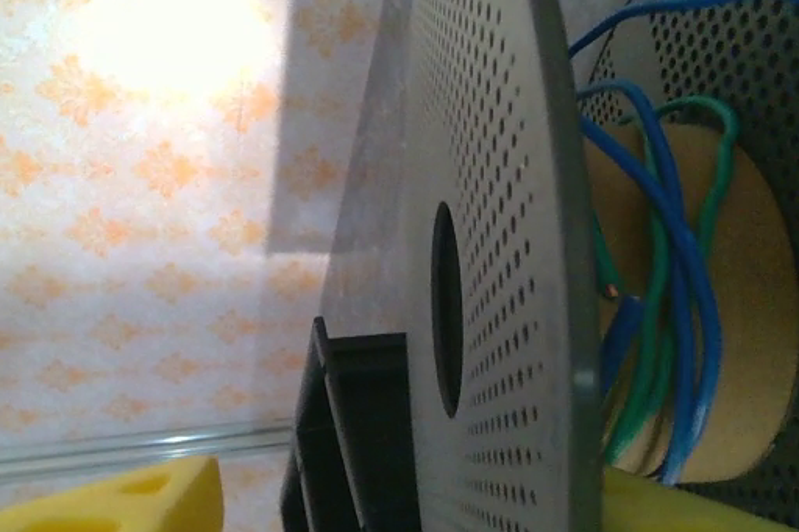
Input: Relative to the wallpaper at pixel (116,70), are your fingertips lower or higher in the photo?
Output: lower
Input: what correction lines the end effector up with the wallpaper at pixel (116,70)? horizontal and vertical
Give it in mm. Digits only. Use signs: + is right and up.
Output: [-190, 1]
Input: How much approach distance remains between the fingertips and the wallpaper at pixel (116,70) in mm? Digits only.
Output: 400
